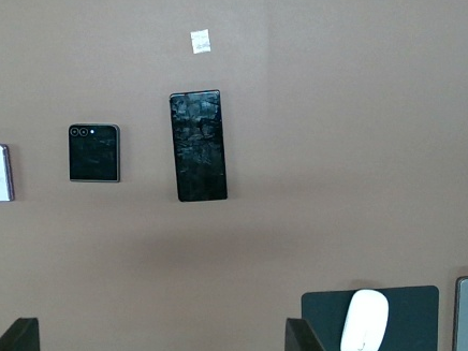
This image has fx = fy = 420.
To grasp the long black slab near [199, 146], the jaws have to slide right.
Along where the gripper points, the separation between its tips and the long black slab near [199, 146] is 43.9 cm.
